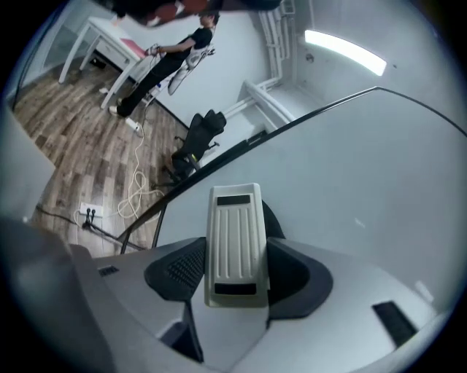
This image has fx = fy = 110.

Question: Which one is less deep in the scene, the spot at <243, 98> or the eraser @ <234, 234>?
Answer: eraser @ <234, 234>

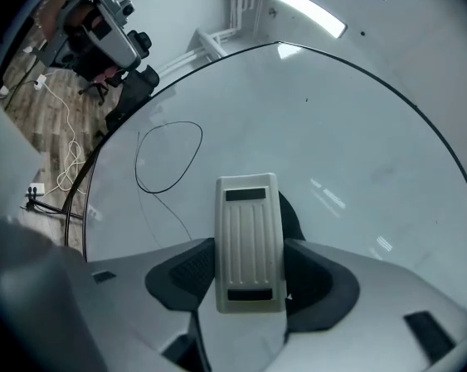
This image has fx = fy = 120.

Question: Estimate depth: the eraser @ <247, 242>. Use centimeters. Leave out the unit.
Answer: 8

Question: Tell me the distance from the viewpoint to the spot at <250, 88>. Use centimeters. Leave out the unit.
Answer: 20

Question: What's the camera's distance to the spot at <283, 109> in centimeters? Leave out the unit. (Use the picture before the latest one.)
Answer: 145

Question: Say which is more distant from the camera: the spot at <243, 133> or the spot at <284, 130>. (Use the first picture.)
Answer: spot at <243, 133>

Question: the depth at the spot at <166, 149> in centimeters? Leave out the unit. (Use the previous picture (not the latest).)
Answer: 160

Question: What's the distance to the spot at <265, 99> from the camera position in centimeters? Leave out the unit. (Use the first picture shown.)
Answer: 170

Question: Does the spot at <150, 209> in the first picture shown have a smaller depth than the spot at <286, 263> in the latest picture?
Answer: No.

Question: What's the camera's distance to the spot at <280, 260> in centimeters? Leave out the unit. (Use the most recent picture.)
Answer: 7

